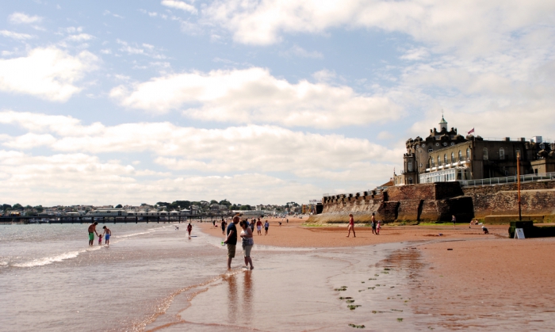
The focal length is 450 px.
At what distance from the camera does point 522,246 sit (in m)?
19.4

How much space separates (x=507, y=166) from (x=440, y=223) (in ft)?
57.5

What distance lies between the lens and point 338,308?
859 cm

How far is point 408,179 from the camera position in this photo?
7350 centimetres

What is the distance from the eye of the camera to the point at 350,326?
7.22 metres

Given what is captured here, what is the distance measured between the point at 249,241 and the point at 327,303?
662cm

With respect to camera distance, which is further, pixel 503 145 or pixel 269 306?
pixel 503 145

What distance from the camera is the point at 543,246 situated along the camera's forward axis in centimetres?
1909

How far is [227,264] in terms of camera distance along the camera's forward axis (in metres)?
17.3

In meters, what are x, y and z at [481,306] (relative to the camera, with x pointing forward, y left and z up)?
(8.18, -3.74, -2.57)

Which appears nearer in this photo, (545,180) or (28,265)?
(28,265)

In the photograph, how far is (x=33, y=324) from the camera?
8.38 m

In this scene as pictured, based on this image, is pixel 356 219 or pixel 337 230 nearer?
pixel 337 230

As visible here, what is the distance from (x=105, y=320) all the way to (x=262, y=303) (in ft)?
10.2

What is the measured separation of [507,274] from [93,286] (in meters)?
11.4

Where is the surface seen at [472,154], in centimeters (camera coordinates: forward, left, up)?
(5731, -2501, 143)

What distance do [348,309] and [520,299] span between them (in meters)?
3.34

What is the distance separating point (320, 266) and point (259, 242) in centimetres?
1621

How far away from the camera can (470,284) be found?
10.5m

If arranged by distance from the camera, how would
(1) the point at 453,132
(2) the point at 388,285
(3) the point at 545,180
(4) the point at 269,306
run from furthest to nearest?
(1) the point at 453,132
(3) the point at 545,180
(2) the point at 388,285
(4) the point at 269,306

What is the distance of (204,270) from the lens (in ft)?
52.1

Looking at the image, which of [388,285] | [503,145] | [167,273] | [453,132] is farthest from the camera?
[453,132]

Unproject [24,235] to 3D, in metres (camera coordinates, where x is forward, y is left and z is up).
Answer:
(71.75, 40.75, -11.22)
